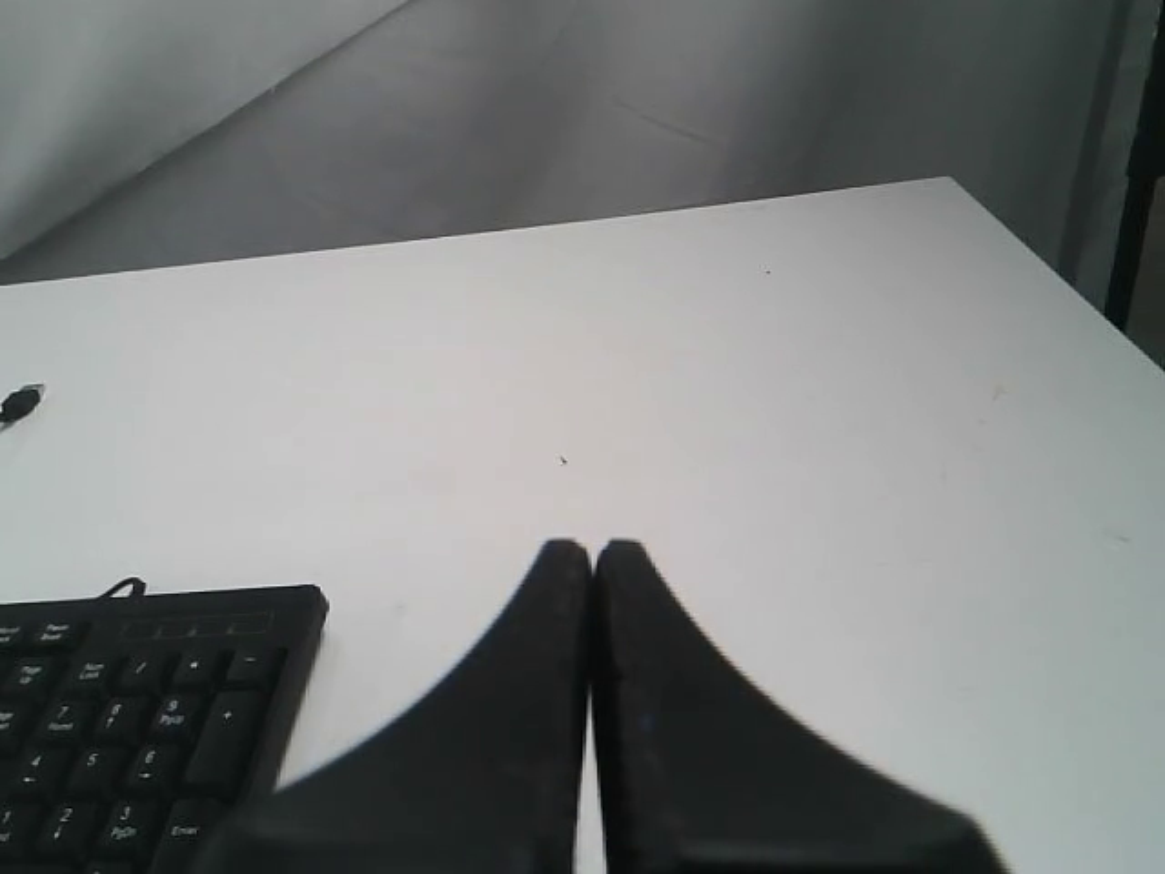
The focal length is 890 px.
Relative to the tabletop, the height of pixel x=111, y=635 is 2.7 cm.
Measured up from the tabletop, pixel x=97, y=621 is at 2.7 cm.
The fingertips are 15.8 cm off the tabletop.
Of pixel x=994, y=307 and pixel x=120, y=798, pixel x=120, y=798 is higher.
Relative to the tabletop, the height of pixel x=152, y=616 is 2.6 cm.
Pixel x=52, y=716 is 2.8 cm above the tabletop.
